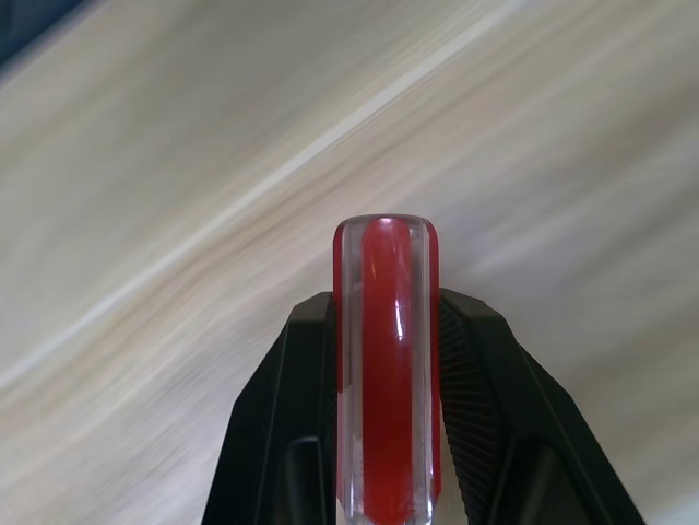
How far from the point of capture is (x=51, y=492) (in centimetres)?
14.9

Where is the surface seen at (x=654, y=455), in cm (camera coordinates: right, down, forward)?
(8.1, 5.1, 11.3)

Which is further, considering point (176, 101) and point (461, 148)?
point (176, 101)

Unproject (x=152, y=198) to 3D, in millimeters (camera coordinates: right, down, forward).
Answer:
(-69, -23, 151)

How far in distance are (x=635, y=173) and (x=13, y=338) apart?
0.216 meters

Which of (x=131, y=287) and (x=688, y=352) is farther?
(x=131, y=287)

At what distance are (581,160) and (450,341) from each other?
77 mm

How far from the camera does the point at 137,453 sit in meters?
0.143

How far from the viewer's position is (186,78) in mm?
153

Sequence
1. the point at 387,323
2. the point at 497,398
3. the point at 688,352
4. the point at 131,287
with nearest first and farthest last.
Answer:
1. the point at 497,398
2. the point at 387,323
3. the point at 688,352
4. the point at 131,287

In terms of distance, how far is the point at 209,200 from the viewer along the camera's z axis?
0.481 feet

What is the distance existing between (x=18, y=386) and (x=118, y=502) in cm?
5.7

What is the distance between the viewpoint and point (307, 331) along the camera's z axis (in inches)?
3.09

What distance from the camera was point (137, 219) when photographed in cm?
15.1

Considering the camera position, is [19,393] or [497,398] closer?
[497,398]

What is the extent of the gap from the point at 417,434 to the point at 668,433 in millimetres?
76

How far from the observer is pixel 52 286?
0.156 metres

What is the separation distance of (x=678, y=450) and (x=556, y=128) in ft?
0.309

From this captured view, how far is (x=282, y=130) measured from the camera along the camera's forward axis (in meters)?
0.144

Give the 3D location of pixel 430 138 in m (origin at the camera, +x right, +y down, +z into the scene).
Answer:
(0.026, -0.039, 0.134)

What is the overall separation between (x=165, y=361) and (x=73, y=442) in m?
0.046

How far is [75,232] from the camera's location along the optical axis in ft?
0.510

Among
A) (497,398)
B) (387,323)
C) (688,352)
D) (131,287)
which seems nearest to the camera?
(497,398)
